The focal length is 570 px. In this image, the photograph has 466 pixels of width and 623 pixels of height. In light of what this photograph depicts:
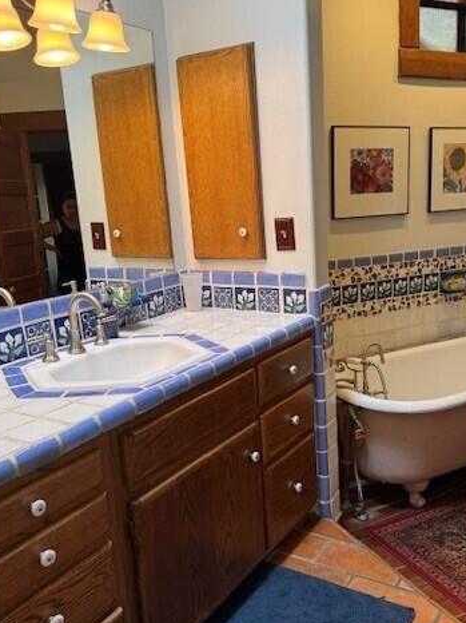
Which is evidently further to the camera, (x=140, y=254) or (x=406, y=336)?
(x=406, y=336)

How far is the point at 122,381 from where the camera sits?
1.54 meters

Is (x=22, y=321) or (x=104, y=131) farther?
(x=104, y=131)

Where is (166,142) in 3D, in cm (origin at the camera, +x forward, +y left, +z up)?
(239, 27, 70)

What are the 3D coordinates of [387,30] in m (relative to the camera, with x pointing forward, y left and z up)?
(2.86, -0.78, 1.42)

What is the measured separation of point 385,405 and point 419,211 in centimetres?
129

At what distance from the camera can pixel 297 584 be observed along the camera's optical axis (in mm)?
2001

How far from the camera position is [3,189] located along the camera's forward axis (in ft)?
5.92

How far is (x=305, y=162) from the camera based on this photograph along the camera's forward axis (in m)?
2.11

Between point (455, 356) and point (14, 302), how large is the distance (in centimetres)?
239

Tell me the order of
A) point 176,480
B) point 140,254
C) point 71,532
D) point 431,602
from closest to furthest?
point 71,532, point 176,480, point 431,602, point 140,254

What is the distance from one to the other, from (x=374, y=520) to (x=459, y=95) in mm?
2303

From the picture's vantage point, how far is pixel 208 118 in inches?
89.7

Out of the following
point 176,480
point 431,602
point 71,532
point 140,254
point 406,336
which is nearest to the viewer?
point 71,532

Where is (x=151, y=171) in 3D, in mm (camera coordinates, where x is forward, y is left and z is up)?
(2344, 329, 566)

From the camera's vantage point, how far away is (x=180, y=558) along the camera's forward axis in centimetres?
160

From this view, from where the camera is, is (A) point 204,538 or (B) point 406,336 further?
(B) point 406,336

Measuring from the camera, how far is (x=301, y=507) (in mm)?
2207

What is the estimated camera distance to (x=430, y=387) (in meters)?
3.11

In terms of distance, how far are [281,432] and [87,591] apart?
904 mm

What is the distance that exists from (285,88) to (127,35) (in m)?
0.65

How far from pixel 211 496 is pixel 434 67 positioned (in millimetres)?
2522

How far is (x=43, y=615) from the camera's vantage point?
1217mm
